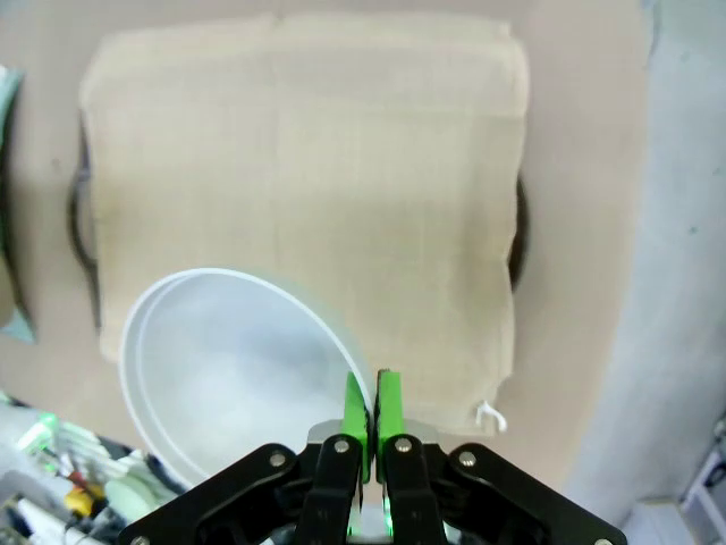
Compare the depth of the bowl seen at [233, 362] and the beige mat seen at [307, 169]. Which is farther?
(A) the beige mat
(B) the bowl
(A)
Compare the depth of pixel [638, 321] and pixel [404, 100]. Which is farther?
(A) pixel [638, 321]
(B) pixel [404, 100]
(A)
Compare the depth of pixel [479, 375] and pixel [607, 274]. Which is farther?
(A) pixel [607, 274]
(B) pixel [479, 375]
(B)
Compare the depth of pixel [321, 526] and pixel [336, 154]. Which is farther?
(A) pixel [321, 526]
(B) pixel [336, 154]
(B)
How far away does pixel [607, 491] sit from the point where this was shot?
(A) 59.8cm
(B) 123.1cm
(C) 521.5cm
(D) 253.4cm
(B)
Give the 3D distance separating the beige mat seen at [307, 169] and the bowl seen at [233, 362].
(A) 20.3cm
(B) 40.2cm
(A)
